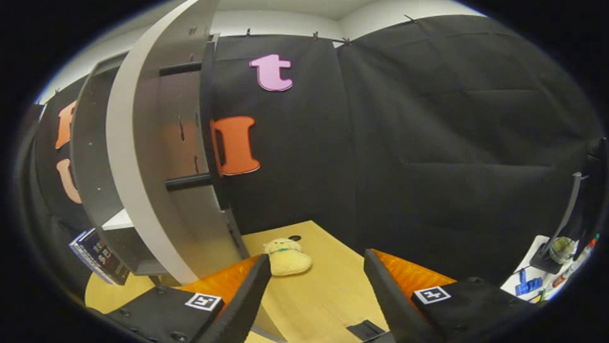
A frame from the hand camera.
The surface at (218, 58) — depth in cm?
81.1 cm

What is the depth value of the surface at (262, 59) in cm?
89.0 cm

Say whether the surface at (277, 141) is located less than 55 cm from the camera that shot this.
no

